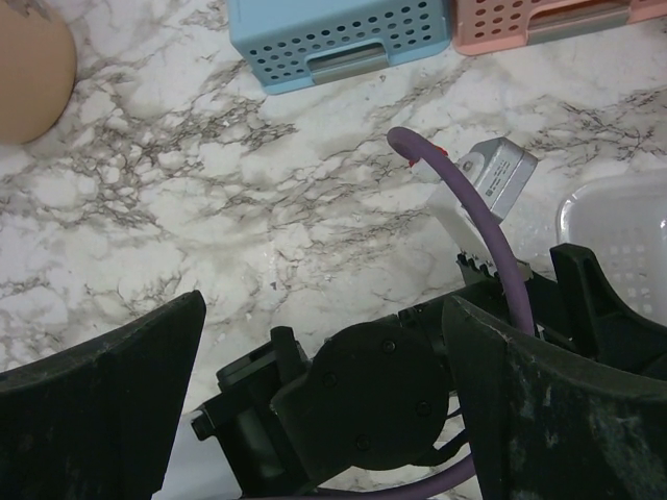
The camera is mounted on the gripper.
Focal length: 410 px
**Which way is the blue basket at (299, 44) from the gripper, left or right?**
left

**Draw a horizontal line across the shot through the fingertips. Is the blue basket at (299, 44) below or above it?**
above

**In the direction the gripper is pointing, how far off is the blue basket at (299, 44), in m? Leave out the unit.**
0.320

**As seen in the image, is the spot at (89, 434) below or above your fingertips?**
below

